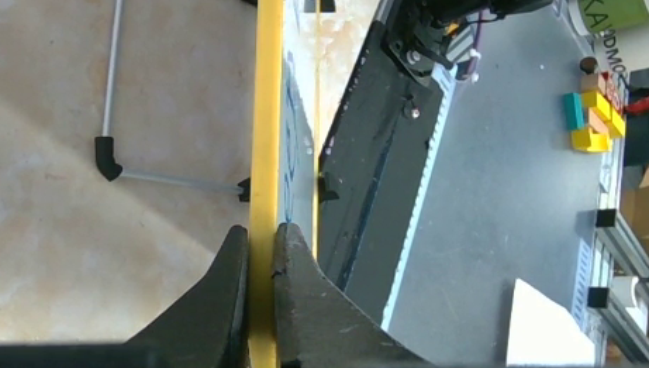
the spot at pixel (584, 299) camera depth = 84 centimetres
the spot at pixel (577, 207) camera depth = 86 centimetres
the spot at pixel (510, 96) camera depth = 75 centimetres
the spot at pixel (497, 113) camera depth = 71 centimetres
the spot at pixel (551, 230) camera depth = 79 centimetres
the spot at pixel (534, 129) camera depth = 79 centimetres
